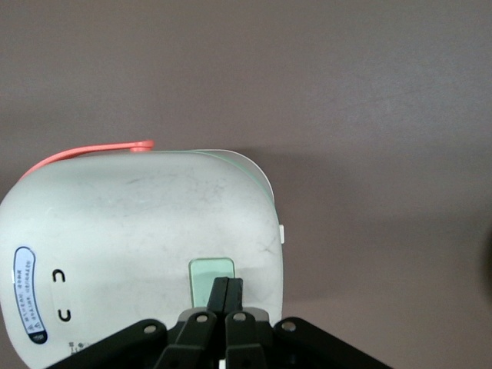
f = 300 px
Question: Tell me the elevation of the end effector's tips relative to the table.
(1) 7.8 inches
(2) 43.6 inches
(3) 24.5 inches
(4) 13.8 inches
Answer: (1)

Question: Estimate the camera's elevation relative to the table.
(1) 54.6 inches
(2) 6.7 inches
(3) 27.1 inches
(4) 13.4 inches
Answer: (4)

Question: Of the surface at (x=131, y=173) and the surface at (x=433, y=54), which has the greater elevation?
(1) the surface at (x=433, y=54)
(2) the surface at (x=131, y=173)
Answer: (2)

